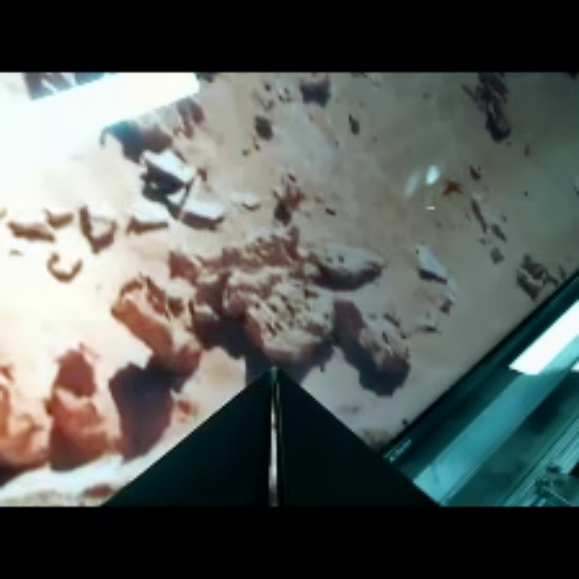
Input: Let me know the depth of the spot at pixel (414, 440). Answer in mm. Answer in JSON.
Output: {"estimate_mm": 562}
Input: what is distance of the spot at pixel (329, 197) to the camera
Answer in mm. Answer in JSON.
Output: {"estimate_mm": 484}
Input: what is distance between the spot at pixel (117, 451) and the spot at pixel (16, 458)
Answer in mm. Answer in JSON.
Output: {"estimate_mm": 60}
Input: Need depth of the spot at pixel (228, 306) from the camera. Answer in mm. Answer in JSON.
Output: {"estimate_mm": 435}
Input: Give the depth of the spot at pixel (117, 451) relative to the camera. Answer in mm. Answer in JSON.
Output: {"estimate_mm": 391}
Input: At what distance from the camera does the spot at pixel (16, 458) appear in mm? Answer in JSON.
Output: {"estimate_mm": 359}
